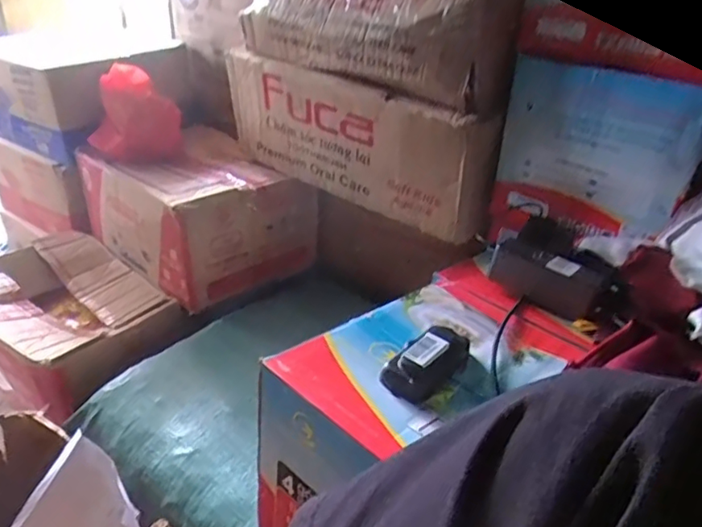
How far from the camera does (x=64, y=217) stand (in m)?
1.491

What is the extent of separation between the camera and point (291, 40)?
1.162m

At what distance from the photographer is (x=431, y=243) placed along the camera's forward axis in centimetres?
115.5

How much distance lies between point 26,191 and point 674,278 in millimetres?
1560

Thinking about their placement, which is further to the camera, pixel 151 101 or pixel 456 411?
pixel 151 101

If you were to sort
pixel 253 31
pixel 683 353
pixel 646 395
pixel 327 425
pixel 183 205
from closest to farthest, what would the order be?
pixel 646 395 < pixel 327 425 < pixel 683 353 < pixel 183 205 < pixel 253 31

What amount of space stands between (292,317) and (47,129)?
31.20 inches

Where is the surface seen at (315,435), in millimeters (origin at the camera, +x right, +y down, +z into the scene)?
(-32, 158, 528)

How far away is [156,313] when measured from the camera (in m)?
1.155

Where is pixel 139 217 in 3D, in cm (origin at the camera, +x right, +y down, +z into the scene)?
(-44.7, -9.6, 122.0)

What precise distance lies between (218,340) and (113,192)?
47.1cm

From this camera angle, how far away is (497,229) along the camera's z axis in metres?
1.061

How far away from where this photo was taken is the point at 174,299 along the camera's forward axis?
119.1 centimetres

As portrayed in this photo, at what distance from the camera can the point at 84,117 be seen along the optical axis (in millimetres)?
1346

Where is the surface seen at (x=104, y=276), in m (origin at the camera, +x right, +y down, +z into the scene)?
(-0.578, 0.031, 1.351)

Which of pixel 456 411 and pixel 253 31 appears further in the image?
pixel 253 31

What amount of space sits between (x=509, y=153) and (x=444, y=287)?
13.60 inches

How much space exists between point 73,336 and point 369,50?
30.67 inches

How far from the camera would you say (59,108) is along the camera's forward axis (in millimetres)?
1343

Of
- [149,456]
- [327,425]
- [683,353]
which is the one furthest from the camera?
[149,456]

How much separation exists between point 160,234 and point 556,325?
2.700 ft

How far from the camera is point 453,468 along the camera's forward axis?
201mm

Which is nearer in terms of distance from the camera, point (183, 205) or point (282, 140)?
point (183, 205)
